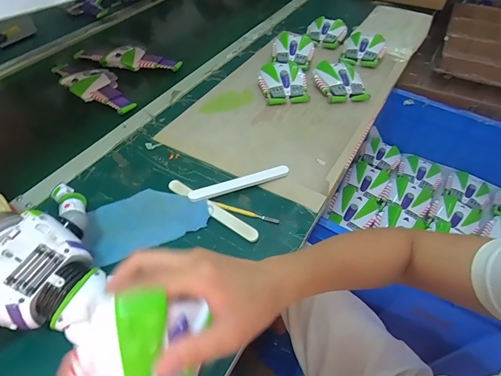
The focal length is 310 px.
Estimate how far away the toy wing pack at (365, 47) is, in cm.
80.1
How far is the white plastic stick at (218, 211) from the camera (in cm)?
49.6
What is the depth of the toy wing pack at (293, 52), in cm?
80.7
